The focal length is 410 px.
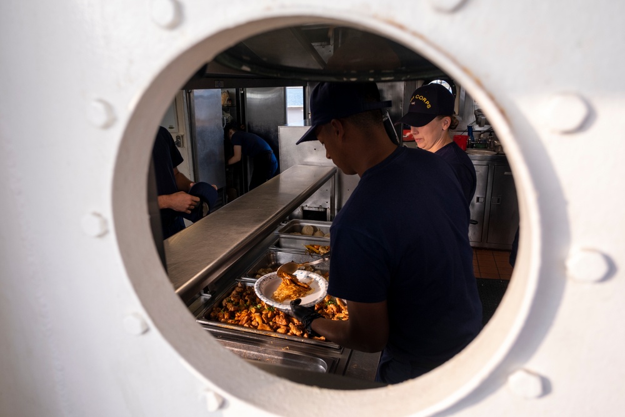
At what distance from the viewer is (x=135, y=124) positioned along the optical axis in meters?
0.66

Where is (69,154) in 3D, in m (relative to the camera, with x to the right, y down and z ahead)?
(-0.40, -0.09, 0.69)

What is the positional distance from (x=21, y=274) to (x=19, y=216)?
123 mm

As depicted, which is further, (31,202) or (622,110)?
(31,202)

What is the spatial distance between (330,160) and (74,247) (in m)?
2.90

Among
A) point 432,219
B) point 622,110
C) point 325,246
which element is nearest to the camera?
point 622,110

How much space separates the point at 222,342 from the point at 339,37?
1.43m

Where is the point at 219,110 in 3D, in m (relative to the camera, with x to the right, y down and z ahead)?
(-1.41, -1.47, 6.25)

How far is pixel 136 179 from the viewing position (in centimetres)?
73

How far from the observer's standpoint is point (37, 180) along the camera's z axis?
730 mm

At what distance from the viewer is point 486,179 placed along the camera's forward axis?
17.0ft

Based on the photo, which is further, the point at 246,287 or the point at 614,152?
the point at 246,287

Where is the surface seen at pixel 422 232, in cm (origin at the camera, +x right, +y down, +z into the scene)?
(37, 8, 140)

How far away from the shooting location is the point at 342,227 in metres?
1.38

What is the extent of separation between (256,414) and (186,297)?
643mm

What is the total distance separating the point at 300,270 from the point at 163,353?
1.76 metres

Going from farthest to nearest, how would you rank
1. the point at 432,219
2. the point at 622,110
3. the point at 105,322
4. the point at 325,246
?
the point at 325,246, the point at 432,219, the point at 105,322, the point at 622,110

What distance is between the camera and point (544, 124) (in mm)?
505

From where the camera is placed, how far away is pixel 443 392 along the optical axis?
2.15ft

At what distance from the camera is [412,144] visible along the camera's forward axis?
20.8ft

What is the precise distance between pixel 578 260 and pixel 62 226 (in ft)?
2.66

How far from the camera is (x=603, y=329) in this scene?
0.56 metres

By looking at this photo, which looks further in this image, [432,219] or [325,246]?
[325,246]
